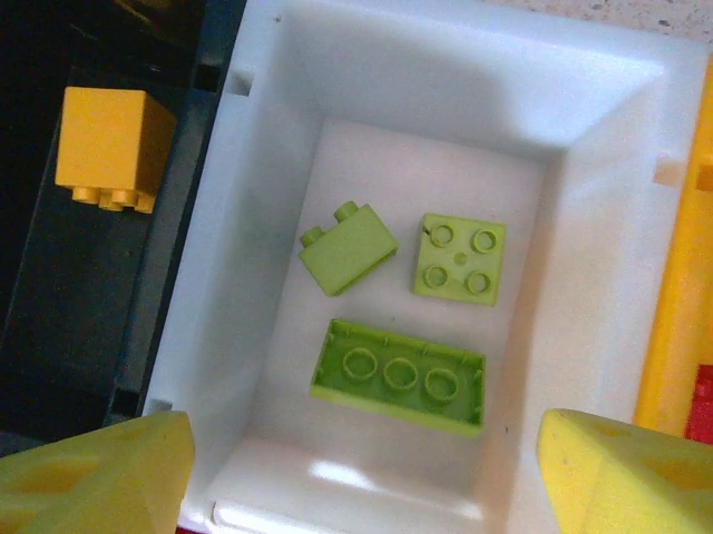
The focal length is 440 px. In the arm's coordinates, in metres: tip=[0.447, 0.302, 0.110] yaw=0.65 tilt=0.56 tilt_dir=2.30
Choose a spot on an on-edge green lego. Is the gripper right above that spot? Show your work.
On-edge green lego: pixel (377, 372)
Going straight down, the gripper lands at: (372, 384)
Offset right in the picture ≈ 0.002 m
Offset up in the picture ≈ 0.004 m
Picture right, in the arm's axes = (cos(yaw), sin(yaw)) = (cos(0.65), sin(0.65)) = (0.796, 0.605)
Picture up, in the arm's axes = (-sin(yaw), cos(yaw)) = (-0.605, 0.796)
Move = offset right × picture right + offset up × picture up = 0.002 × (0.796, 0.605) + 0.004 × (-0.605, 0.796) = (-0.001, 0.004) m
Goal = tip + move = (0.447, 0.302) + (-0.001, 0.004) = (0.446, 0.306) m
Distance to move = √((-0.001)² + 0.004²) = 0.004 m
Lined up (within 0.02 m)? 0.004 < 0.02, so yes
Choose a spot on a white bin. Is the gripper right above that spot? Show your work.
White bin: pixel (536, 122)
Going straight down, the gripper lands at: (372, 384)
Offset right in the picture ≈ 0.059 m
Offset up in the picture ≈ 0.091 m
Picture right, in the arm's axes = (cos(yaw), sin(yaw)) = (cos(0.65), sin(0.65)) = (0.796, 0.605)
Picture up, in the arm's axes = (-sin(yaw), cos(yaw)) = (-0.605, 0.796)
Move = offset right × picture right + offset up × picture up = 0.059 × (0.796, 0.605) + 0.091 × (-0.605, 0.796) = (-0.008, 0.108) m
Goal = tip + move = (0.447, 0.302) + (-0.008, 0.108) = (0.439, 0.410) m
Distance to move = √((-0.008)² + 0.108²) = 0.108 m
Lined up (within 0.02 m)? 0.108 ≥ 0.02, so no
